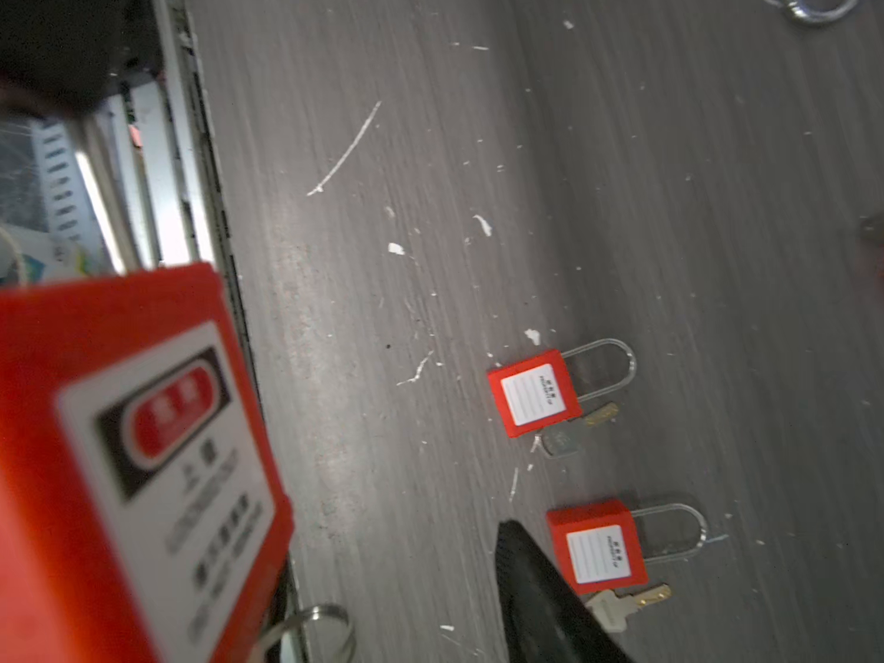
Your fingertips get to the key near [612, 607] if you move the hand 132 mm right, 171 mm down and 76 mm forward.
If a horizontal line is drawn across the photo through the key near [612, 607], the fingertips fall above it.
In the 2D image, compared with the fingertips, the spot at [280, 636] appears lower.
